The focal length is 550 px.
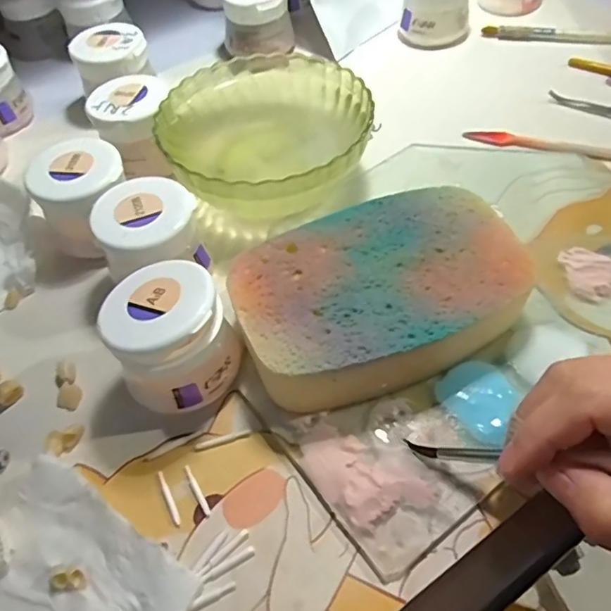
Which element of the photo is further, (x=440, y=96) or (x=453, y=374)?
(x=440, y=96)

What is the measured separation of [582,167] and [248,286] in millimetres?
228

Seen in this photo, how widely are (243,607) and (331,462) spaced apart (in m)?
0.063

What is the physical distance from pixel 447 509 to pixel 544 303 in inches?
4.74

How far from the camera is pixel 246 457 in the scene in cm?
24.1

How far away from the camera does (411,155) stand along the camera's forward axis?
13.92 inches

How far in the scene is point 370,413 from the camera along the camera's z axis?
24.5cm

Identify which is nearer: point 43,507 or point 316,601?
point 316,601

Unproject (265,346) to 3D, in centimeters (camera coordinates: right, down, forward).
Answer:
(-1.7, 1.7, 23.0)

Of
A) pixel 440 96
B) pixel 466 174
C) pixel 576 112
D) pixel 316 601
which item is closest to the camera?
pixel 316 601

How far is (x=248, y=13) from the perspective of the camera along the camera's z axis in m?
0.403

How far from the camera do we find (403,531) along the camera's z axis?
216mm

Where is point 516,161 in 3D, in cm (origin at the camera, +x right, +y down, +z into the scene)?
(13.2, -9.0, 34.4)

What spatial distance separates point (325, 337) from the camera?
0.231 metres

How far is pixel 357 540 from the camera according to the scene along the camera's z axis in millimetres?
214

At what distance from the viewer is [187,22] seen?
507 millimetres

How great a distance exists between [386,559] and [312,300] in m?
0.109

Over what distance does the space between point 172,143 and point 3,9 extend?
0.815ft

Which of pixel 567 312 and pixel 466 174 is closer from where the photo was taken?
pixel 567 312

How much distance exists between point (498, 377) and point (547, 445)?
2.73 inches

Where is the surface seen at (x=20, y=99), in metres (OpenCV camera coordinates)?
(-0.208, -0.150, 0.399)

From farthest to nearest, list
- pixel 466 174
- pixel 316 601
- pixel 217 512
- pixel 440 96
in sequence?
pixel 440 96 > pixel 466 174 > pixel 217 512 > pixel 316 601

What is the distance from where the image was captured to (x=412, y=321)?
0.768ft
